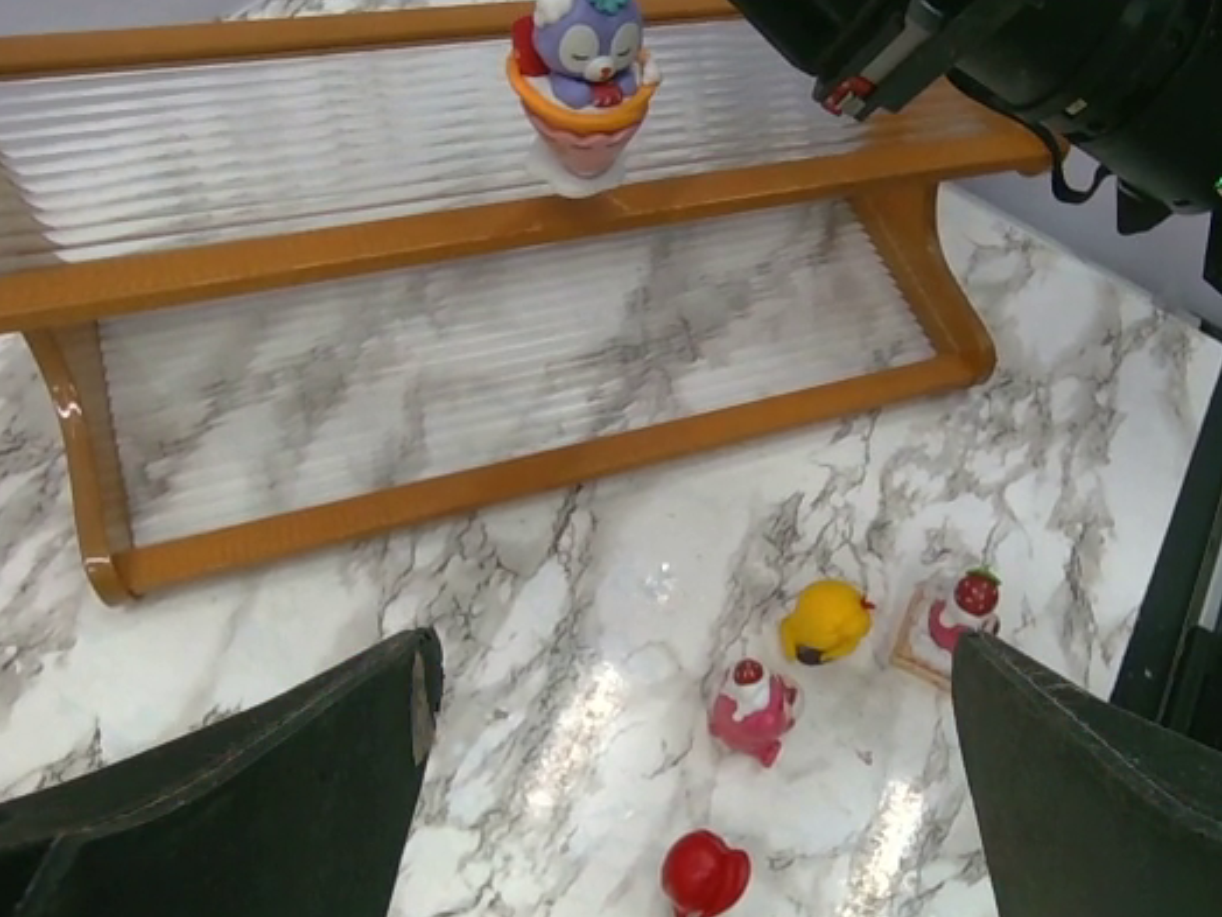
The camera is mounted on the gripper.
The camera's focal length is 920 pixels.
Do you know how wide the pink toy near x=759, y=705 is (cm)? I'd say 3.6 cm.
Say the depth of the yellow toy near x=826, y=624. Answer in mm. The yellow toy near x=826, y=624 sits about 441 mm away.
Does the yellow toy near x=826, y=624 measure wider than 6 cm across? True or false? False.
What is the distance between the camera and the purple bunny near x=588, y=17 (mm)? Somewhere near 291 mm.
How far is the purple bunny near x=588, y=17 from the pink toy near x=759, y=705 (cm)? The distance is about 27.5 cm.
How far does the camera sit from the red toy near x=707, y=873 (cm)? Estimated at 38.0 cm.
